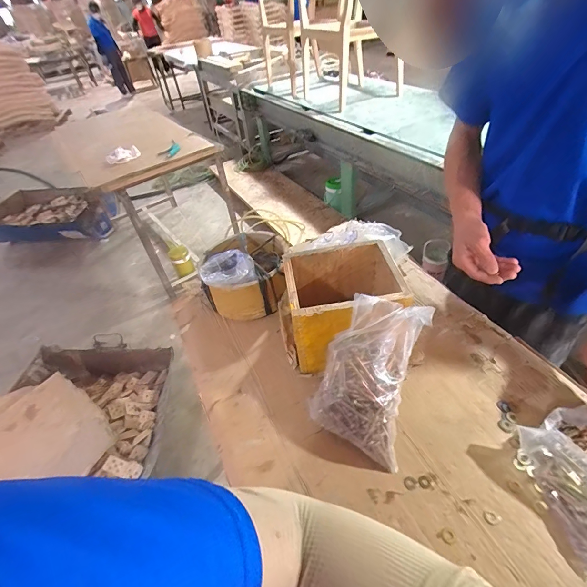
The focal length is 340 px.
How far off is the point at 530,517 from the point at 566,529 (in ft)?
0.13

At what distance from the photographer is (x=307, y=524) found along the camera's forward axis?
237 millimetres

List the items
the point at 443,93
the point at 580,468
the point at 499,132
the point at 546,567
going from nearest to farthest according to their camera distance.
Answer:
the point at 546,567
the point at 580,468
the point at 499,132
the point at 443,93

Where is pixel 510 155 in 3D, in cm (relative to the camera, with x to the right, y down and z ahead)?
(40.9, -26.1, 64.1)

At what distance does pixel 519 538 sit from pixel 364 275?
498mm

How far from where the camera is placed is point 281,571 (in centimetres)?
21.4

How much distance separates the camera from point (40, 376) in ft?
5.23

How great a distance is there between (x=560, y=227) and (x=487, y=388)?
324 millimetres

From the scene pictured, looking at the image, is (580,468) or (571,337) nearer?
(580,468)

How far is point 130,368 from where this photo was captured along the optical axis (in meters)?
1.64

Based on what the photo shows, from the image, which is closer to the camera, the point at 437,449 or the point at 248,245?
the point at 437,449

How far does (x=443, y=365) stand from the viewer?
26.35 inches

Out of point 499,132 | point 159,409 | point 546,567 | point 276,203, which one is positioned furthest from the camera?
point 276,203

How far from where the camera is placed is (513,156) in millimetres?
631

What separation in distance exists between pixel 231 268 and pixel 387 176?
1.64 meters

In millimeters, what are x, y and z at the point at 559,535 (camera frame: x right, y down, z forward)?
(356, 324, 455)

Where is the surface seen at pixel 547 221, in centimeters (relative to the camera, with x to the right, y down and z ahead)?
(46.6, -13.2, 62.3)

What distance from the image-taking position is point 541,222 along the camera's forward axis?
2.077ft

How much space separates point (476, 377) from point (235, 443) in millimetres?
466

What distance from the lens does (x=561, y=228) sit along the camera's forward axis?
2.045ft

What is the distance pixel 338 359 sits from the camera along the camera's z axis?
0.58m

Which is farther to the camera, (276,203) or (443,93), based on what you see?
(276,203)

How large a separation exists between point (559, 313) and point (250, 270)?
649 mm
